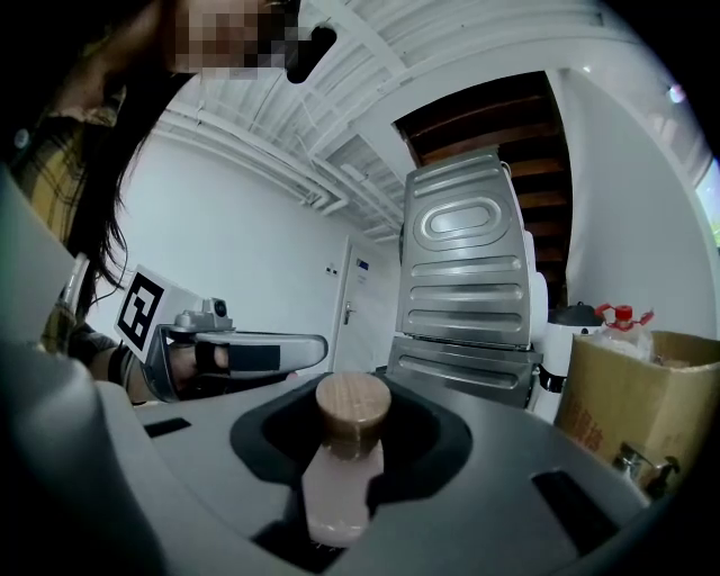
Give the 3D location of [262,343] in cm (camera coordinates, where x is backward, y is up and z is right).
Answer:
(-10.6, -3.7, -6.7)

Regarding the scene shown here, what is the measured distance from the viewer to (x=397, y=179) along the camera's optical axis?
1.791 metres

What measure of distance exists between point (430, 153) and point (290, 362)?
1780 millimetres

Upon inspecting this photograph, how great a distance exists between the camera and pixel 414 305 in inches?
25.00

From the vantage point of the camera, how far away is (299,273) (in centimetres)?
189.8

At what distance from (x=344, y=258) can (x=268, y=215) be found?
113.9 centimetres

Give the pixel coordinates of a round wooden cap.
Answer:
[352,412]

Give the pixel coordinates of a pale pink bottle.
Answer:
(335, 484)

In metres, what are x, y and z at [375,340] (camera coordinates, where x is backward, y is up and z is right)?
(-2.784, -0.843, 0.283)

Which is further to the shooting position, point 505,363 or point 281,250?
point 281,250

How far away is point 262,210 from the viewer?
158.6 centimetres

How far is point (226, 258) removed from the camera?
135.5 cm

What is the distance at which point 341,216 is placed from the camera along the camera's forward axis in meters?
2.356

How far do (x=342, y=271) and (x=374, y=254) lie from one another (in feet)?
2.528

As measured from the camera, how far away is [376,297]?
9.297ft

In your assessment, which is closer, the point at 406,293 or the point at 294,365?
the point at 294,365

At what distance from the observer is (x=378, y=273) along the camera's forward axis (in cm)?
289.0

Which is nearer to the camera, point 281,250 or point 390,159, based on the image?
point 390,159

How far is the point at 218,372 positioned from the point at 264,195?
6.854 feet
